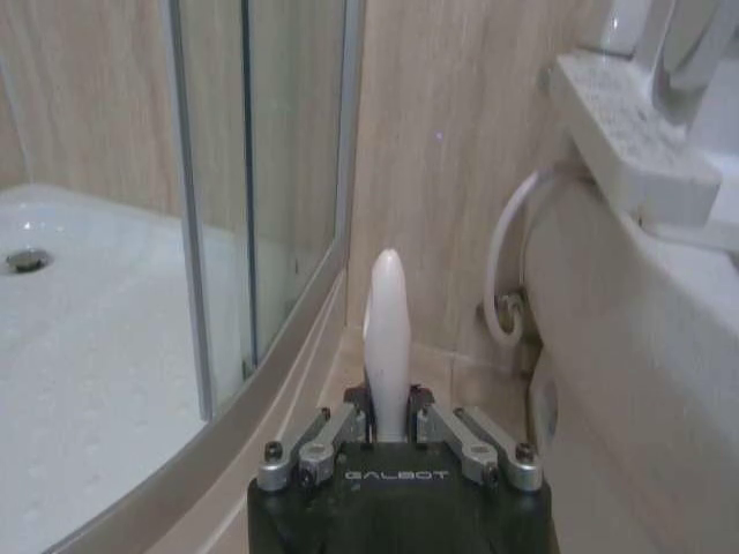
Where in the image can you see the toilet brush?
[386, 335]

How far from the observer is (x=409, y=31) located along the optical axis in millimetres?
682

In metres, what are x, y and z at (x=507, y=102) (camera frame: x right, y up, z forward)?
(0.250, 0.249, 0.681)

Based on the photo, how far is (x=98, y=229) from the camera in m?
0.721

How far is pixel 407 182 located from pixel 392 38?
0.204 meters

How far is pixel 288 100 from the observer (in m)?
0.514

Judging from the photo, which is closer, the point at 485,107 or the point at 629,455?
the point at 629,455

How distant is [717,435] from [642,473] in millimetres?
80

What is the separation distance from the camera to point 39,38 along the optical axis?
732 mm

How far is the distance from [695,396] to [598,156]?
168 mm

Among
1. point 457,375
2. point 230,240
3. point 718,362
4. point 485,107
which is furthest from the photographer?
point 457,375

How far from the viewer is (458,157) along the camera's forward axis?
727 mm

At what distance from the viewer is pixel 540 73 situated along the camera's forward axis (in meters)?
0.654

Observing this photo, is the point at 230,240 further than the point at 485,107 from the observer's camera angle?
No

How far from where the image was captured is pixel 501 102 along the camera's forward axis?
68.3 centimetres

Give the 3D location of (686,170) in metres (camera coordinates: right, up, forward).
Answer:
(0.216, 0.058, 0.252)

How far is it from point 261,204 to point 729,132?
0.509 metres

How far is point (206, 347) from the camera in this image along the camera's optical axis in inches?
16.60
